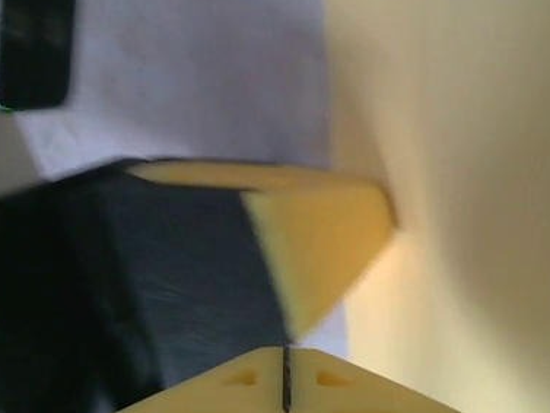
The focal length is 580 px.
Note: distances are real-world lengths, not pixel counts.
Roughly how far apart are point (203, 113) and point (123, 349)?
0.326ft

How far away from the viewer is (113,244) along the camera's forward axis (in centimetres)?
13.1

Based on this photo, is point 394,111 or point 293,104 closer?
point 394,111

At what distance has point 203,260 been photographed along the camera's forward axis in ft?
0.419

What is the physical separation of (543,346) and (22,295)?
11.1cm

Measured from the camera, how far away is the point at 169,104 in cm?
23.1

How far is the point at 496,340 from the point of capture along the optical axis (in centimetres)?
13.3

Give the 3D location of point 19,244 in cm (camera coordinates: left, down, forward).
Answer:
(5.5, 0.8, 12.5)

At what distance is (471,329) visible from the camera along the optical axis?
0.138 m

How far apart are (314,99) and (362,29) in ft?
0.092

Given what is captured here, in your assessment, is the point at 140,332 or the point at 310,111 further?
the point at 310,111

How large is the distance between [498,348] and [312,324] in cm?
4.4

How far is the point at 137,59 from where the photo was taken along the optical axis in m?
0.245

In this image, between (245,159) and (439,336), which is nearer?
(439,336)

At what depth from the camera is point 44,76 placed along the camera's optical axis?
145mm

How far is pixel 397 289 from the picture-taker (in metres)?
0.155

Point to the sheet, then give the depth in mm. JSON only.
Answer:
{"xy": [505, 98], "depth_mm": 113}

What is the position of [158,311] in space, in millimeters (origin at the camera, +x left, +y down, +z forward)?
(26, 23, 132)
